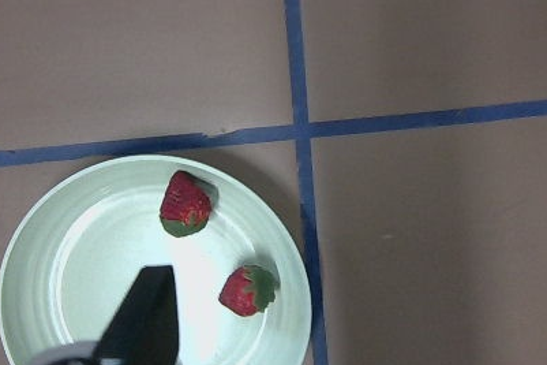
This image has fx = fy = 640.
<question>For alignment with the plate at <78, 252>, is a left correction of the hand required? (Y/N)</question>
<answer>Y</answer>
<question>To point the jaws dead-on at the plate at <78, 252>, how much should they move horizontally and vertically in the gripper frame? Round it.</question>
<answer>left by 0.17 m / down by 0.09 m</answer>
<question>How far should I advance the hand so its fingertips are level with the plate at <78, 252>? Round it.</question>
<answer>roughly 0.23 m</answer>
